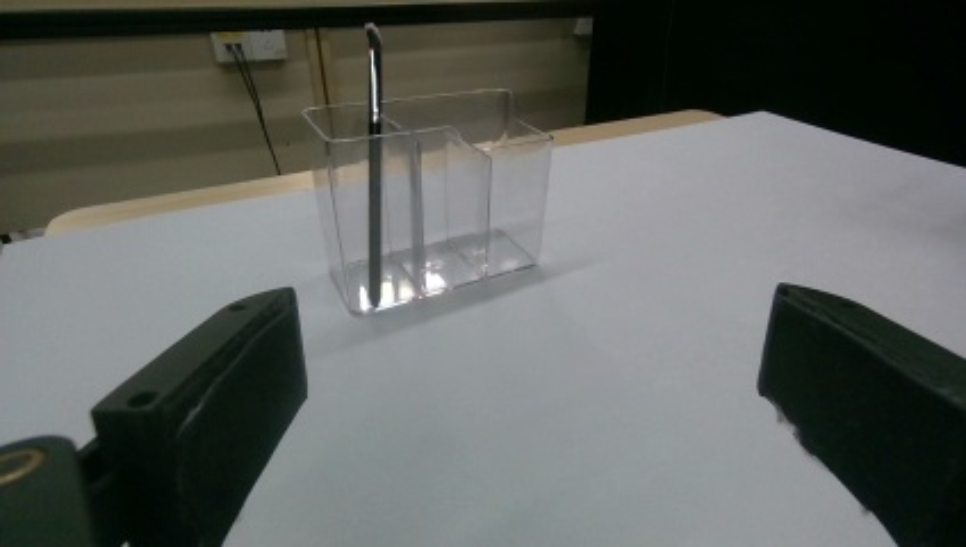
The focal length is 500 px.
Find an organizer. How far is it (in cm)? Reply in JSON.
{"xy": [463, 158], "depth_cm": 25.7}
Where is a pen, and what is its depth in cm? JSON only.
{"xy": [374, 37], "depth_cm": 27.2}
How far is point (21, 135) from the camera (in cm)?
111.4
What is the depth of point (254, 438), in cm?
7.3
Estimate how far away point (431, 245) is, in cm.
27.5
